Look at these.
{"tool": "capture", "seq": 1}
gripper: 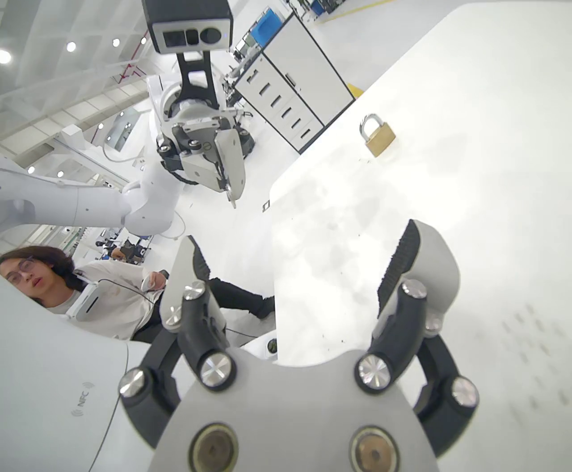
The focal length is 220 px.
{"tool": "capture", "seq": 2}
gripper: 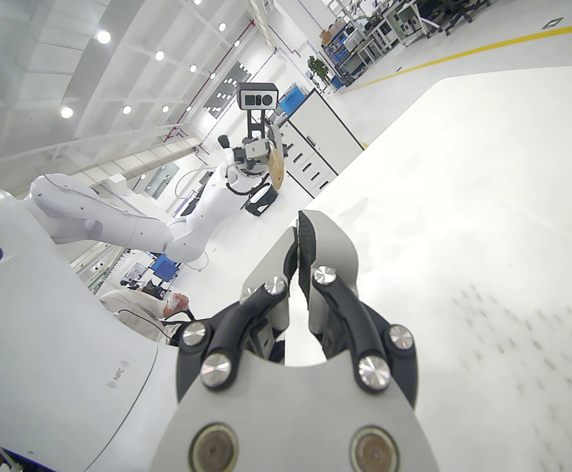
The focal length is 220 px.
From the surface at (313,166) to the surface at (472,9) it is 3.26 meters.
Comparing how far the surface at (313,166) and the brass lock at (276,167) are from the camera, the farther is the surface at (313,166).
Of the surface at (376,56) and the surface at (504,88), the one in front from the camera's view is the surface at (504,88).
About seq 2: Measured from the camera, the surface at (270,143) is 0.29 meters away.
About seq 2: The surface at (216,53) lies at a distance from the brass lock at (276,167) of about 6.66 meters.
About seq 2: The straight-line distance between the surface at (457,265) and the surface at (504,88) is 0.35 meters.
